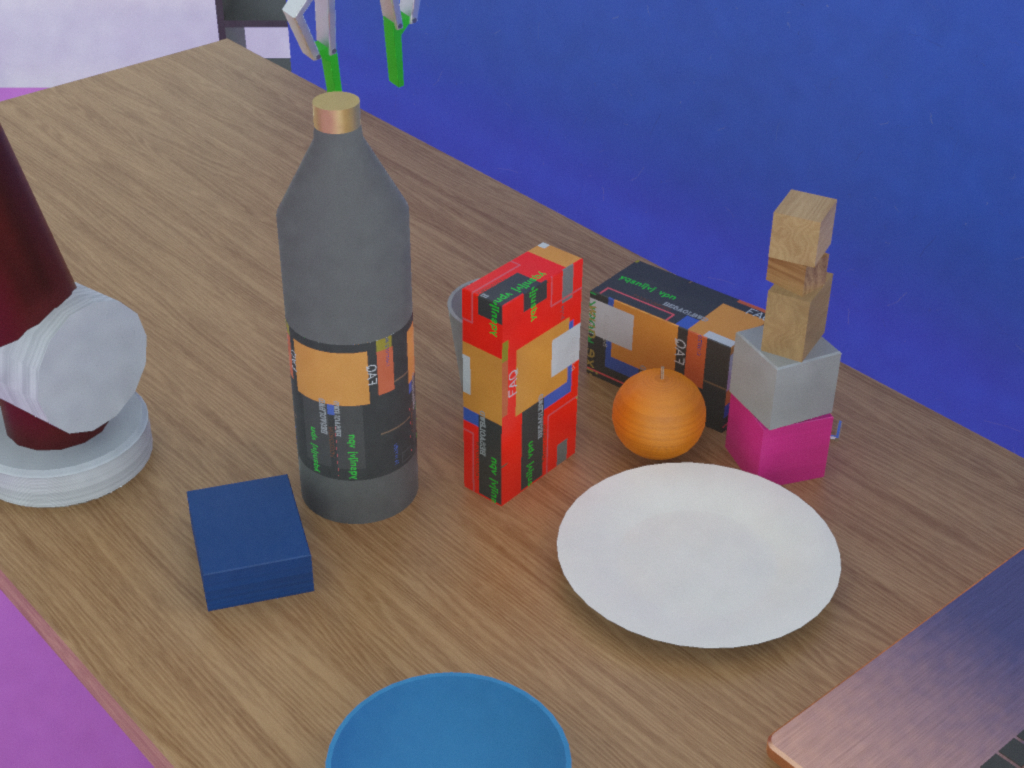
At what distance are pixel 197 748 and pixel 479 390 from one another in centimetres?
31.4

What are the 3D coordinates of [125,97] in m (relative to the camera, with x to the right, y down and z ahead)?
(-0.445, -0.330, 1.710)

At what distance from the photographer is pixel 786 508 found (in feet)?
3.54

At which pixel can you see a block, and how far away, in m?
(795, 320), 1.045 m

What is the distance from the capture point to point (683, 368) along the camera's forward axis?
3.847 ft

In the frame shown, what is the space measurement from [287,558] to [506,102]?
0.79 m

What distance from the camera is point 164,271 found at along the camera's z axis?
138.1cm

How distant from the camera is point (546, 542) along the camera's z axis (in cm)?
106.6

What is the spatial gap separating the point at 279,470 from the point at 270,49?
7.696 feet

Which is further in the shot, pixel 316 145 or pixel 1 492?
pixel 1 492

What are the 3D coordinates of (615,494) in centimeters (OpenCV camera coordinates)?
(7.6, 8.1, 109.1)

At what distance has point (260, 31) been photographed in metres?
3.28

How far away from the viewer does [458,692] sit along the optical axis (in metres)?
0.91

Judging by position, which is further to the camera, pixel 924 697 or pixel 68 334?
pixel 68 334

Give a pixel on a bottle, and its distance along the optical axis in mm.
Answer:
(349, 323), 984 mm

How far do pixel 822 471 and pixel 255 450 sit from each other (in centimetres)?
43.6

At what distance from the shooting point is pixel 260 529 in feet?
3.36

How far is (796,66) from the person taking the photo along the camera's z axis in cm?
131.0

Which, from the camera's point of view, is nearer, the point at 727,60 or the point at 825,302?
the point at 825,302
